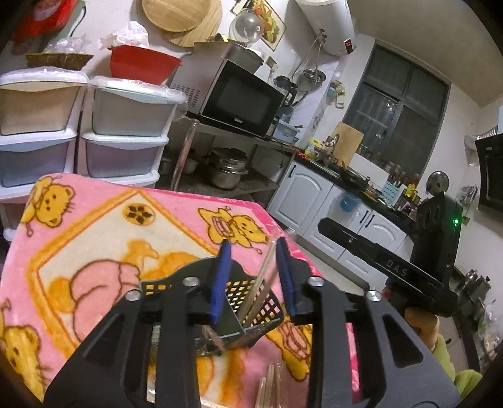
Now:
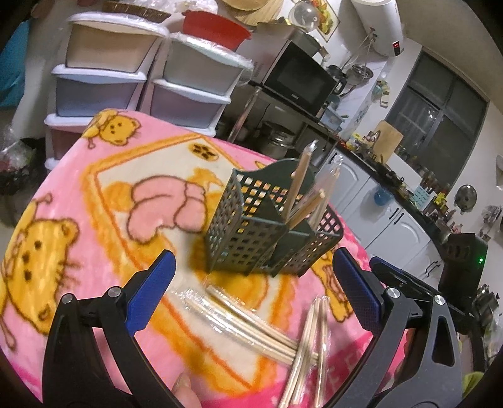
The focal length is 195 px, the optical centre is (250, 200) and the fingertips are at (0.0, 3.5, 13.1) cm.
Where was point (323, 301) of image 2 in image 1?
[278, 367]
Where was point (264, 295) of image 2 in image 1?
[211, 377]
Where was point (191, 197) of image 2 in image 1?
[126, 283]
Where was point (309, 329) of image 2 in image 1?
[262, 401]
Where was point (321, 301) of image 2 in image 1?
[276, 367]
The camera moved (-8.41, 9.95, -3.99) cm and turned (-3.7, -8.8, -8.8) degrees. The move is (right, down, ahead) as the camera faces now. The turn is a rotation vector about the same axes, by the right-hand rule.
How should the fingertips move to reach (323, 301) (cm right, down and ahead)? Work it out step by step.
In image 1: (278, 367)
Lens distortion: too large to triangulate
Estimated depth ≈ 28.2 cm
Right of the camera ≈ 12.4 cm
Down from the camera ≈ 17.2 cm
From the fingertips = (right, down, depth) − fingertips = (12.4, 17.2, 28.2) − (0.0, 3.5, 13.1) = (12.4, 13.7, 15.1) cm
Would the fingertips close on that exact spot? no
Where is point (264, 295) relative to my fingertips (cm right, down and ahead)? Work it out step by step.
In image 1: (211, 377)
Lens distortion: too large to triangulate
Estimated depth ≈ 25.4 cm
Right of the camera ≈ 1.9 cm
Down from the camera ≈ 13.7 cm
From the fingertips = (right, down, depth) − fingertips = (1.9, 13.7, 25.4) − (0.0, 3.5, 13.1) = (1.9, 10.2, 12.3) cm
Would the fingertips close on that exact spot? no
